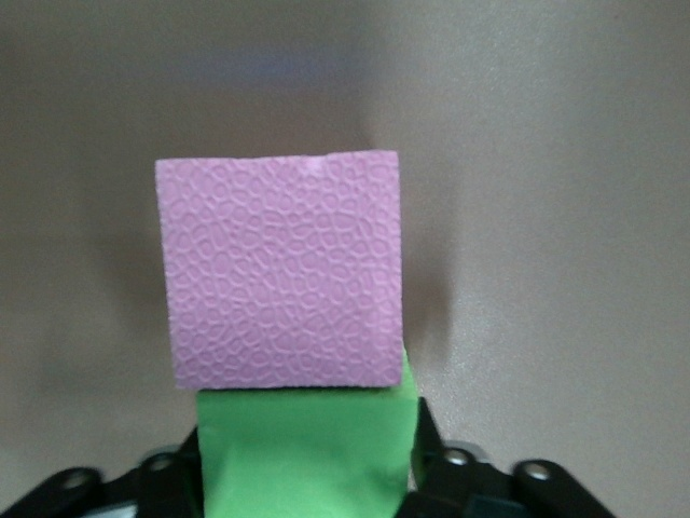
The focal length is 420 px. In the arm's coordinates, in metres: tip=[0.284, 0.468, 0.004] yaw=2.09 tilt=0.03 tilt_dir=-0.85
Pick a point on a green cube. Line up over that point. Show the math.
Green cube: at (308, 444)
Where the gripper would land: (320, 412)
Error right in the image ≈ 0.002 m
Error up in the image ≈ 0.018 m (measured in the arm's xy plane; from this camera angle, the point appears below the landing spot)
Image right, in the arm's axes = (cos(yaw), sin(yaw)) = (cos(2.09), sin(2.09)) = (-0.496, 0.868)
Image up, in the arm's axes = (-sin(yaw), cos(yaw)) = (-0.868, -0.496)
Move = error right * image right + error up * image up = 0.002 * (-0.496, 0.868) + 0.018 * (-0.868, -0.496) = (-0.017, -0.007) m
New position = tip + move = (0.284, 0.468) + (-0.017, -0.007) = (0.267, 0.461) m
Distance to move = sqrt((-0.017)^2 + (-0.007)^2) = 0.018 m
Lined up before the move (within 0.02 m)? 0.018 < 0.02, so yes
